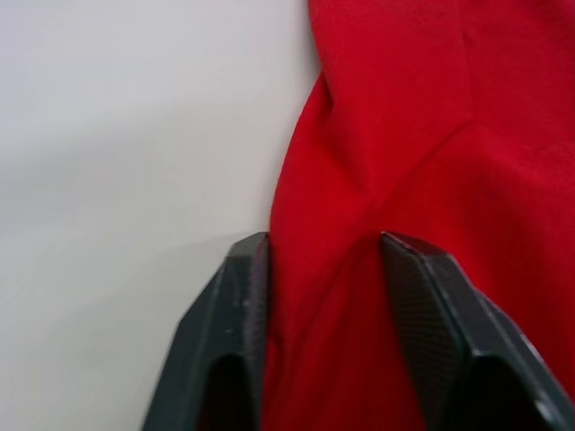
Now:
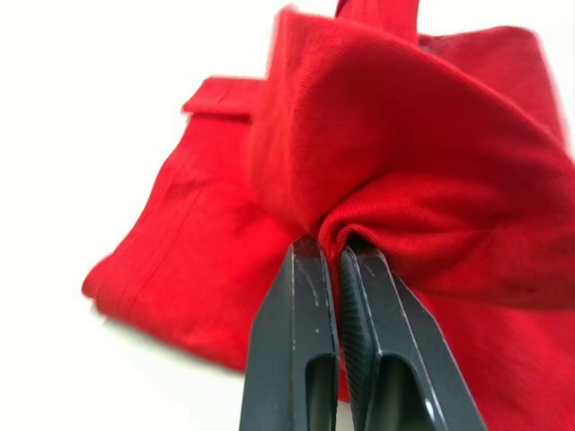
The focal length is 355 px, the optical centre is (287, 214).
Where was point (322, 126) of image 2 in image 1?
moved
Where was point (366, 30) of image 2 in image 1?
moved
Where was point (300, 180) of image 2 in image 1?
moved
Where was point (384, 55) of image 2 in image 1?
moved
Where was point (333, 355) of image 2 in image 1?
on the gripper
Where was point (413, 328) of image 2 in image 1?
on the gripper
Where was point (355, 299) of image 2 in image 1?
on the gripper
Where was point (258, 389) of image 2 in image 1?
on the gripper
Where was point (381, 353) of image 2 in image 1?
on the gripper
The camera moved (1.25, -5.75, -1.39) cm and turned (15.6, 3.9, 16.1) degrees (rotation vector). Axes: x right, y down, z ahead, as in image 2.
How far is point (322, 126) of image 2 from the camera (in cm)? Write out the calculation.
Match in image 1: it moved, so can't triangulate
Depth ≈ 7.7 cm
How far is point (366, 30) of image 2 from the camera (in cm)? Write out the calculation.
Match in image 1: it moved, so can't triangulate
Depth ≈ 6.6 cm
